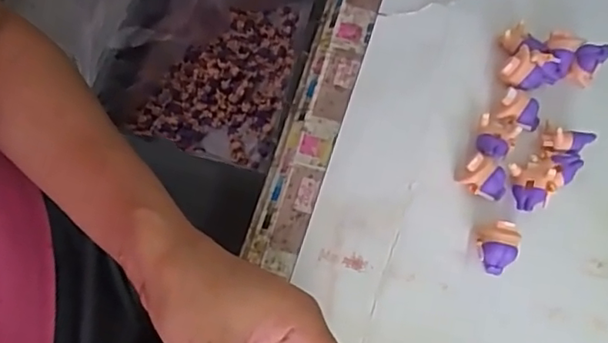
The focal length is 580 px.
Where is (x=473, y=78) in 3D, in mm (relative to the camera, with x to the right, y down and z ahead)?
(116, -64, 404)

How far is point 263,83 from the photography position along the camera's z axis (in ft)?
3.828

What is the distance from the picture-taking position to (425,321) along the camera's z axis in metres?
0.339

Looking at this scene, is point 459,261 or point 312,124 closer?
point 459,261

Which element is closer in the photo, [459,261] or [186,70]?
[459,261]

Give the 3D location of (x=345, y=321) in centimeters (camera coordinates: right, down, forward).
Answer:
(2.4, 8.7, 33.8)

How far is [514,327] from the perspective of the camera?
0.336m

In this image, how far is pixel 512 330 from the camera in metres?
0.336

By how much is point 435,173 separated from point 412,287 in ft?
0.253

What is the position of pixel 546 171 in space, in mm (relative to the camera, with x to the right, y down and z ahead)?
(149, 0, 364)

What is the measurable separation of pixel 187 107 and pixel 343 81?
0.781m

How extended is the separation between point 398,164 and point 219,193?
14.9 centimetres

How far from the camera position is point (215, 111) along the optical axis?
44.85 inches

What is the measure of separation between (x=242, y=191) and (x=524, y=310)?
0.220m

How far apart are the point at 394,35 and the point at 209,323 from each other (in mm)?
250

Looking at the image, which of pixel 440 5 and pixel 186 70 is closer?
pixel 440 5

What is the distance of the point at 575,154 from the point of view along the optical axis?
1.227 ft

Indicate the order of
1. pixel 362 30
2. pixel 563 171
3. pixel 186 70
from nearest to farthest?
pixel 563 171 < pixel 362 30 < pixel 186 70

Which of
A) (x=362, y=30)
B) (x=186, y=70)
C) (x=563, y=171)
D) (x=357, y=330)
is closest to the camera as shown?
(x=357, y=330)

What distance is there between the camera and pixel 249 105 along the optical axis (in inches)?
44.64

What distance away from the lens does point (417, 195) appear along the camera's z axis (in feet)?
1.229

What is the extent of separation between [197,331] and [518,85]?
0.865ft

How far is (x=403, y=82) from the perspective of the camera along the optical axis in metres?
0.403
